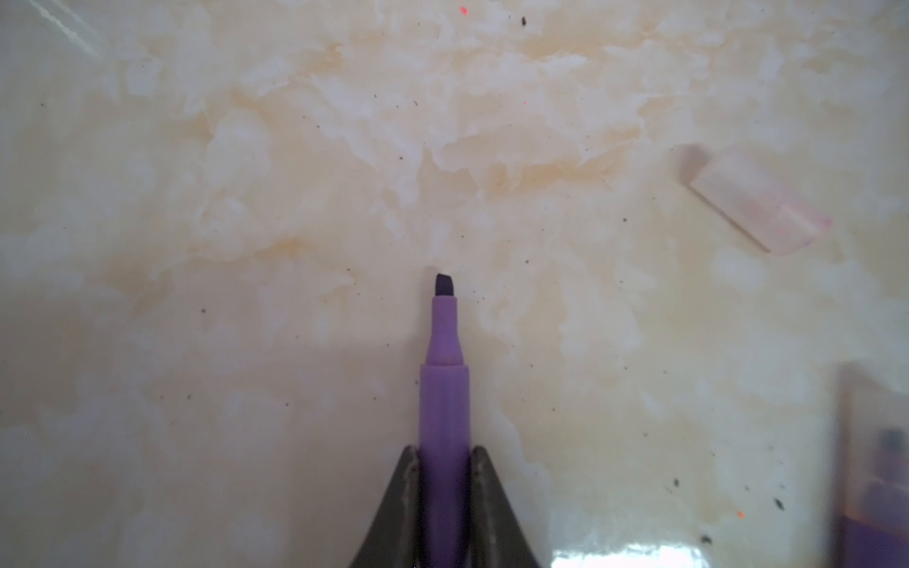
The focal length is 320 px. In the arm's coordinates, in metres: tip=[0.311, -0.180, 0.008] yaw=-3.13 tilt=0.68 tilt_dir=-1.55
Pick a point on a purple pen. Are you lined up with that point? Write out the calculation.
Purple pen: at (450, 415)
Where the gripper would land, going straight down: (439, 467)
Gap right in the picture ≈ 0.003 m
Gap up in the picture ≈ 0.015 m
Picture right, in the arm's axes = (cos(yaw), sin(yaw)) = (cos(-3.13), sin(-3.13)) = (-1.000, -0.012)
Picture up, in the arm's axes = (-sin(yaw), cos(yaw)) = (0.012, -1.000)
Move = gap right * picture right + gap up * picture up = 0.003 * (-1.000, -0.012) + 0.015 * (0.012, -1.000) = (-0.003, -0.015) m
Goal = tip + move = (0.311, -0.180) + (-0.003, -0.015) = (0.308, -0.195) m
Distance to move = sqrt((-0.003)^2 + (-0.015)^2) = 0.015 m
Lined up (within 0.02 m)? 0.015 < 0.02, so yes
